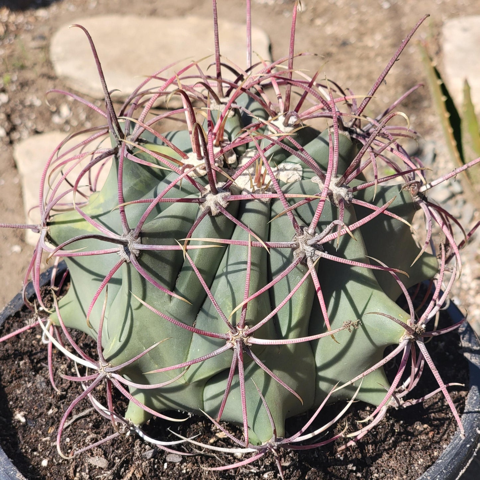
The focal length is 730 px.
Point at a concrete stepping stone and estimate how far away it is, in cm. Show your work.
Pixel: (144, 49)
Opposite edges: (51, 58), (267, 37)
Size in the image = sqrt((267 - 51)**2 + (58 - 37)**2) = 217 px
Physical size ~ 24.0 cm
Distance = focal length * physical size / size in the image = 730 * 24.0 / 217 = 80.7 cm
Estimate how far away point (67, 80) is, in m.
0.780
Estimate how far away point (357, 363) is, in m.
0.316
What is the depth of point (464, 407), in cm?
35.8
